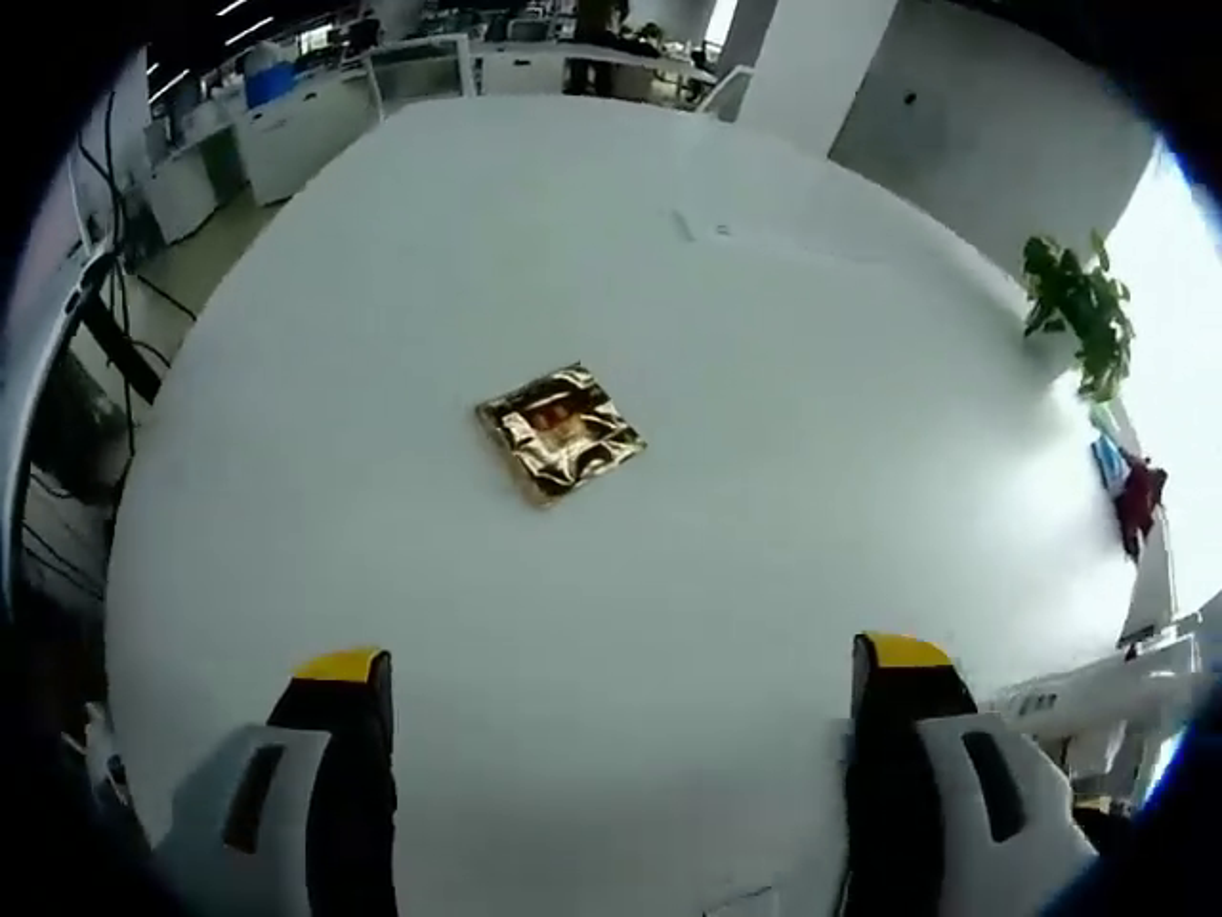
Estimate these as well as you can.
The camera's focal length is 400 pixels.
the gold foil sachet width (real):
62 millimetres
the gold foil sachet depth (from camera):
197 millimetres
